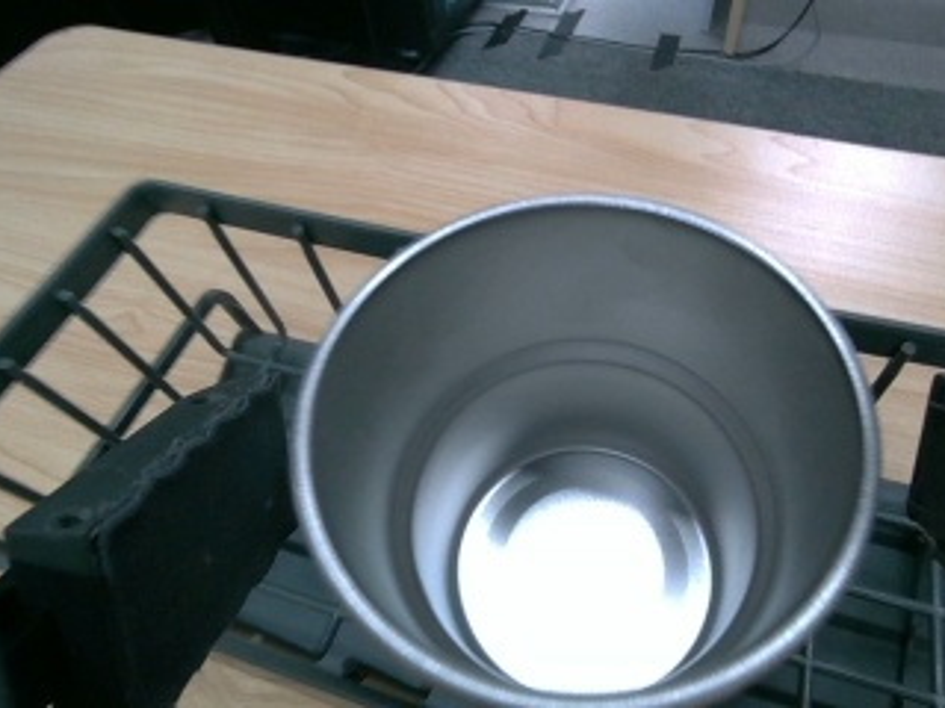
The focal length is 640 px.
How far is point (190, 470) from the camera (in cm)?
6.6
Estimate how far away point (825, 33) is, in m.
1.463
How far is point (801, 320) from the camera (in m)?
0.097
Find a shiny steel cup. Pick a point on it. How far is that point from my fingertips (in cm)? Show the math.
Where the fingertips would meet: pixel (595, 390), depth ~ 11.2 cm
Shiny steel cup: pixel (586, 464), depth ~ 14.9 cm
Ahead = object depth - fingertip depth = 14.9 - 11.2 = 3.7 cm
Right of the fingertips ~ 0.1 cm
Down from the fingertips ~ 1.9 cm
Straight-line distance = sqrt(ahead**2 + right**2 + down**2) = sqrt(3.7**2 + 0.1**2 + 1.9**2) = 4.2 cm
